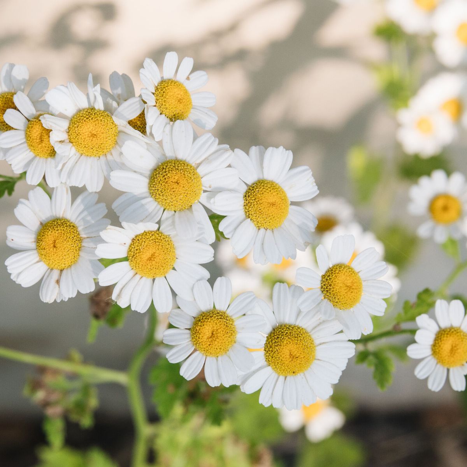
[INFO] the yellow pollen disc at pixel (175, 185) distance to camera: 11.2 centimetres
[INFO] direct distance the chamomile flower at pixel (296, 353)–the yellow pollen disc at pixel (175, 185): 3.4 centimetres
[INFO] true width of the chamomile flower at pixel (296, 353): 2.0 centimetres
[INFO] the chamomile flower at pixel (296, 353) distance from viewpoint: 11.8 centimetres
